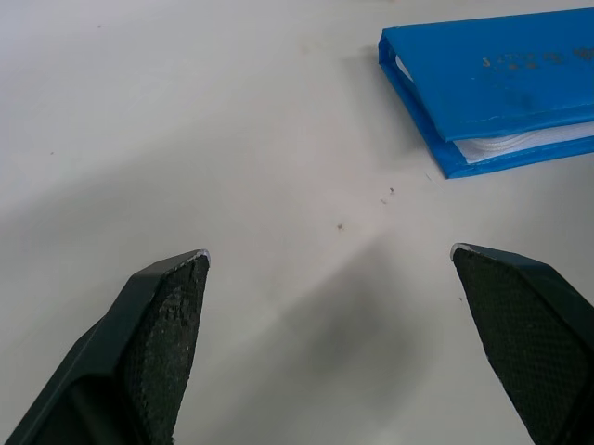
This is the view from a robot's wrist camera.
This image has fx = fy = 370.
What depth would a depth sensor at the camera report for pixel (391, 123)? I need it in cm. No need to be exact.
18 centimeters
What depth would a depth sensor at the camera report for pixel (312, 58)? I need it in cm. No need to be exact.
20 centimeters
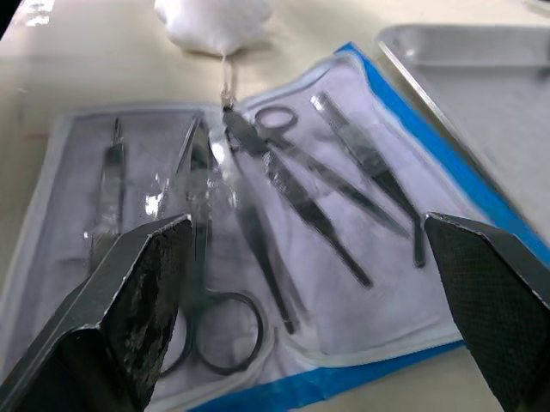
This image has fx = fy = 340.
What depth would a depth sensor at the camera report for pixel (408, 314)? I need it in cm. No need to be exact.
11 centimeters
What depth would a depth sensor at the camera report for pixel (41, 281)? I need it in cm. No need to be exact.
11 centimeters
